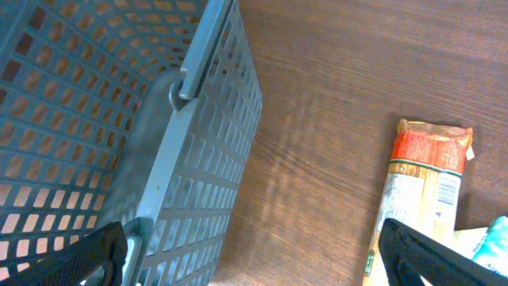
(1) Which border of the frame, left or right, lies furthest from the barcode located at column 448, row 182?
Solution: left
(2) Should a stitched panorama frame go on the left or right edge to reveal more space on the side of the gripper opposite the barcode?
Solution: left
